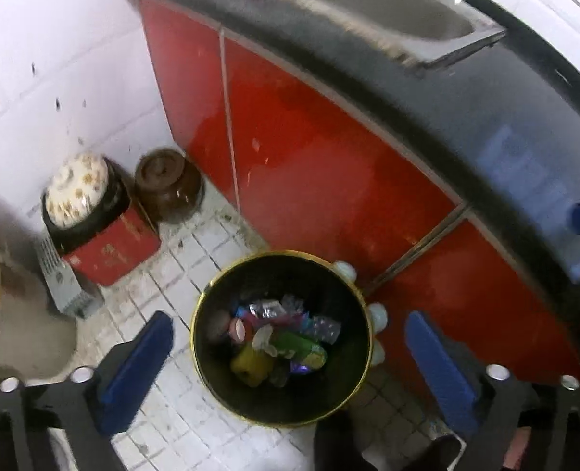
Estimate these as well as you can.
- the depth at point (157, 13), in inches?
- ~17.2 inches
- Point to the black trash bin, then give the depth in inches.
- (214, 303), 16.8 inches
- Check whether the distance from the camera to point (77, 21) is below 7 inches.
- no
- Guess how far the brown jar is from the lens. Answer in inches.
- ~31.6 inches
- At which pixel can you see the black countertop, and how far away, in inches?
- (454, 100), 8.1 inches
